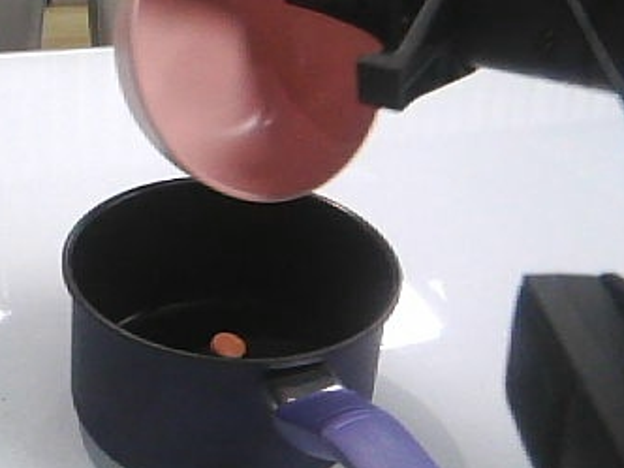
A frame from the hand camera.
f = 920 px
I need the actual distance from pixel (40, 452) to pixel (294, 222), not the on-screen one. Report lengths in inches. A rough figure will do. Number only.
7
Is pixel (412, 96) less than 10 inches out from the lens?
no
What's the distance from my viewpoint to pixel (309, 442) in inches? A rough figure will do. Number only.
15
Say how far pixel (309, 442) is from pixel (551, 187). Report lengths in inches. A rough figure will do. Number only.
18
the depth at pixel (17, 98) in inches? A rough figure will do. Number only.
32
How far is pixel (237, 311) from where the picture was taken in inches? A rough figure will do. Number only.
22
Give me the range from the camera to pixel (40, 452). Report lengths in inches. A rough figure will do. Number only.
18
